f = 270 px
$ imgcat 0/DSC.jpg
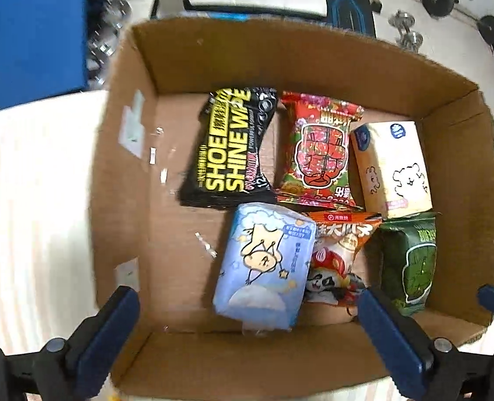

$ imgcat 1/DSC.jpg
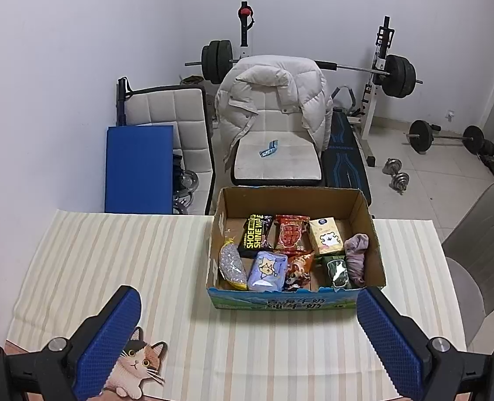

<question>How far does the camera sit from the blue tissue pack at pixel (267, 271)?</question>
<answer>55.3 cm</answer>
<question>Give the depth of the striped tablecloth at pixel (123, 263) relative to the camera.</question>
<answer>61.6 cm</answer>
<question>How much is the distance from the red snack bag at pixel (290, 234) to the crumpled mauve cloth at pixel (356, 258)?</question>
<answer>16.2 cm</answer>
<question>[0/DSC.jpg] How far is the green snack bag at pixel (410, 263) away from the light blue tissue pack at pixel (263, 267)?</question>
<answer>13.7 cm</answer>
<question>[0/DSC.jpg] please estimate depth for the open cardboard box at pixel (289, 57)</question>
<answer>19.8 cm</answer>
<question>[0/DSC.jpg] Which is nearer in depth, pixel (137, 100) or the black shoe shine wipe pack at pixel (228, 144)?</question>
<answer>Pixel (137, 100)</answer>
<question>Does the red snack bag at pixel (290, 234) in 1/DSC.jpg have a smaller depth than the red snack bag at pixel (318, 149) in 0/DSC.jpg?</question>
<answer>No</answer>
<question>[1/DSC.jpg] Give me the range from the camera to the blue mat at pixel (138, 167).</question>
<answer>104.9 cm</answer>
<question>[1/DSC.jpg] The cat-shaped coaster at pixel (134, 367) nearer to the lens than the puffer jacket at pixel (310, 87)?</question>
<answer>Yes</answer>
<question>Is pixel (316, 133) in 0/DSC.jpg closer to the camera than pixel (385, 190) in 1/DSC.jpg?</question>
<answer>Yes</answer>
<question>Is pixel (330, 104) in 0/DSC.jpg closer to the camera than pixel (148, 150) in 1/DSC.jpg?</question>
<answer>Yes</answer>
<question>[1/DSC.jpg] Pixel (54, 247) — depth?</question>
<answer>64.4 cm</answer>
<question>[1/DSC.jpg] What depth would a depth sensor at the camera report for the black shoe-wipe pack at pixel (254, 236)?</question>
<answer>61.7 cm</answer>
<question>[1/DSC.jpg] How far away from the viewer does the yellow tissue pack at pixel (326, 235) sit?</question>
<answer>58.7 cm</answer>
